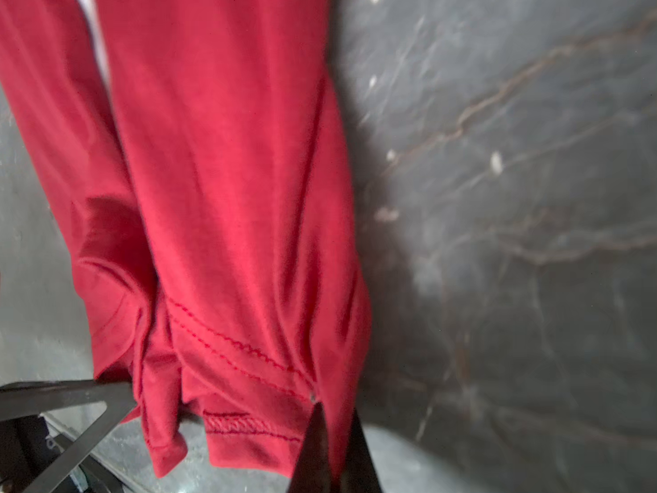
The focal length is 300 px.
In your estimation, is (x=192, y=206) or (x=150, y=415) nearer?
(x=192, y=206)

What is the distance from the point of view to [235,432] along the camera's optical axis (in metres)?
0.126

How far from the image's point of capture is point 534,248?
0.060 m

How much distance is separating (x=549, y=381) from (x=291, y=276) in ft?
0.220

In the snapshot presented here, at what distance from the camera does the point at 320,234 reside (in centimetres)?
8.2

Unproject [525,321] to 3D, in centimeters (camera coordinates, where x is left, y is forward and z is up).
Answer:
(-4.3, 6.5, -1.6)

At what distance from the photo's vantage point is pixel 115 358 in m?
0.175

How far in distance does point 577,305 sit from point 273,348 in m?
0.082

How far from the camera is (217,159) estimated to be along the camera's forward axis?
86 mm

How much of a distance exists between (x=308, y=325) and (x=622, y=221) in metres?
0.075

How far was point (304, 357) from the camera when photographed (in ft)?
0.302

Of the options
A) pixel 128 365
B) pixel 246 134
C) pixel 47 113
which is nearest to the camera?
pixel 246 134

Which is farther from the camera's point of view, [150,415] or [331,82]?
[150,415]

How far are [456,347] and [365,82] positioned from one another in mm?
65

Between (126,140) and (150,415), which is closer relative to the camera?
(126,140)

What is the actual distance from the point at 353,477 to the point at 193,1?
0.362ft

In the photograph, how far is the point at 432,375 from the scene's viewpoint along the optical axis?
0.266 ft

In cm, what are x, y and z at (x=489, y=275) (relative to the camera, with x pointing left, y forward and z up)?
(-3.6, 6.6, -0.6)

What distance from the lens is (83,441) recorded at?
0.174m

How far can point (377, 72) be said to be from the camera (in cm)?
6.8

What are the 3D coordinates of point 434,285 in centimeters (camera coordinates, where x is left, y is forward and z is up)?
(-2.6, 7.4, -0.9)

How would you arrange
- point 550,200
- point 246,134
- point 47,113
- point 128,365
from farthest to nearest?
point 128,365
point 47,113
point 246,134
point 550,200

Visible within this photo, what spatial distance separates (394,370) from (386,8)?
0.086m
